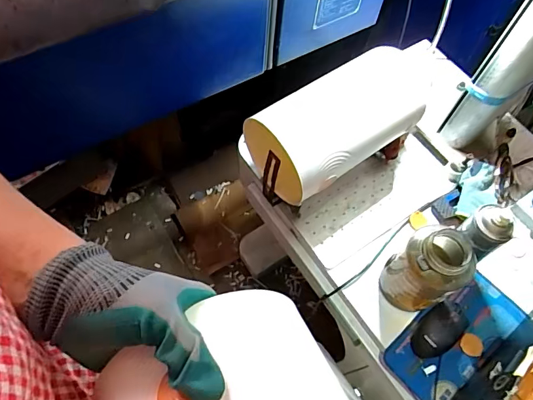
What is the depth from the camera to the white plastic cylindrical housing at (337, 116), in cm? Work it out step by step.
Edges: (252, 162), (432, 60)
True size across the view ≈ 36.2 cm
Apparent size = sqrt((432 - 252)^2 + (162 - 60)^2) = 207 px
Focal length ≈ 410 px
Distance from the camera = focal length * true size / apparent size = 410 * 36.2 / 207 = 71.7 cm
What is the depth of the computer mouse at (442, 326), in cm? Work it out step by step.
Edges: (459, 308), (414, 354)
True size across the view ≈ 11.1 cm
Apparent size = sqrt((459 - 414)^2 + (354 - 308)^2) = 64 px
Distance from the camera = focal length * true size / apparent size = 410 * 11.1 / 64 = 71.1 cm
